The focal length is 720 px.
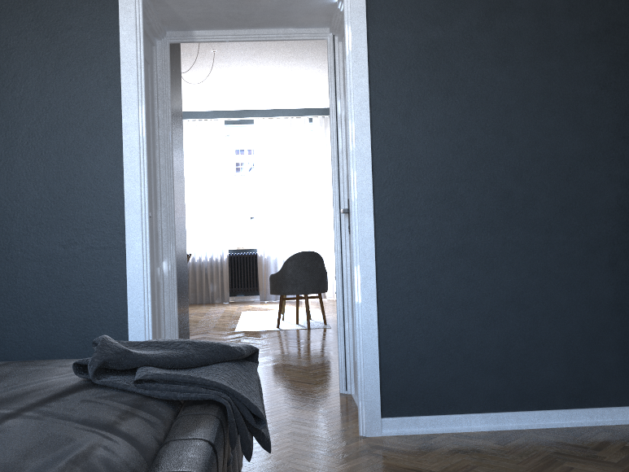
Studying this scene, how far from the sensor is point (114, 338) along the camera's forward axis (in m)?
3.40

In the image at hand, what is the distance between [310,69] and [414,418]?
6.08 metres

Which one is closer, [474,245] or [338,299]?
[474,245]

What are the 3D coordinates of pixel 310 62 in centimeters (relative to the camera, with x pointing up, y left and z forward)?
(204, 5, 842)

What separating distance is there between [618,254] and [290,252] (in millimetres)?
7579

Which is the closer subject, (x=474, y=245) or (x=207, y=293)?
(x=474, y=245)

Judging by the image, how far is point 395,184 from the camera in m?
3.49

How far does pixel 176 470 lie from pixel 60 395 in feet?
1.68

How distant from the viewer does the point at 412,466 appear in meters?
2.99

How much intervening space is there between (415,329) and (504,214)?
0.71m

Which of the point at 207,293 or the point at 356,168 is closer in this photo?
the point at 356,168

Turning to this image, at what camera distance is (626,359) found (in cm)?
355

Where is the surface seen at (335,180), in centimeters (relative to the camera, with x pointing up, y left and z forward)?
(34, -13, 440)

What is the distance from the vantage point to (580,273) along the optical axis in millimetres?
3537

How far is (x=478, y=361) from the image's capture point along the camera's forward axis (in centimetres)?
351

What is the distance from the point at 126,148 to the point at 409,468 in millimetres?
1907

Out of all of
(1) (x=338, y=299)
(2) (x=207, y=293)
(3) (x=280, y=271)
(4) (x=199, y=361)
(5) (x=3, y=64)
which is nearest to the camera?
(4) (x=199, y=361)

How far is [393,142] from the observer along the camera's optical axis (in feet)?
11.4

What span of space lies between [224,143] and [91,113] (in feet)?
24.8

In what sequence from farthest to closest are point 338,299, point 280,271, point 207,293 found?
1. point 207,293
2. point 280,271
3. point 338,299

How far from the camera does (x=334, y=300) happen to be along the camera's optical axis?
420 inches

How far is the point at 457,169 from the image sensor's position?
3.50 meters

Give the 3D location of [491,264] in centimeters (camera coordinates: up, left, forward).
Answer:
(-14, -85, 351)
